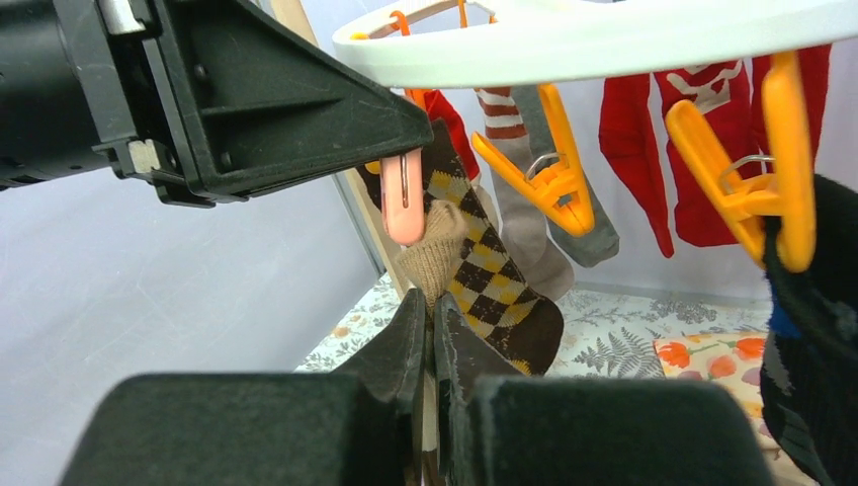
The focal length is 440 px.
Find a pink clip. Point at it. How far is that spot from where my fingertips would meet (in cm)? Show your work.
Where the fingertips would meet: at (430, 302), depth ≈ 14.9 cm
Pink clip: at (401, 167), depth ≈ 17.4 cm
Forward = object depth - fingertip depth = 17.4 - 14.9 = 2.5 cm
Right of the fingertips ≈ -1.2 cm
Down from the fingertips ≈ -5.0 cm
Distance = sqrt(forward^2 + right^2 + down^2) = sqrt(2.5^2 + (-1.2)^2 + (-5.0)^2) = 5.7 cm
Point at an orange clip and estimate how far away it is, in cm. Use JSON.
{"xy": [770, 194], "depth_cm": 12.3}
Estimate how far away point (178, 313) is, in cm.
63.7
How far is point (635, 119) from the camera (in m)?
0.389
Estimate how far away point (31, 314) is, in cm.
50.7
